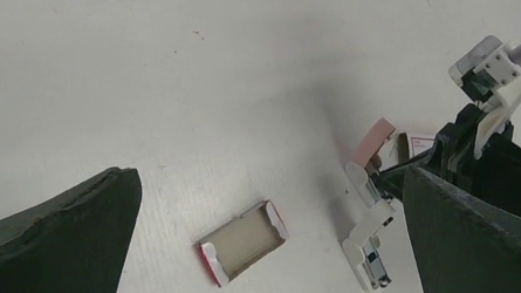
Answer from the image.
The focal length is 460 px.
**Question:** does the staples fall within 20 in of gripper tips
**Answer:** Yes

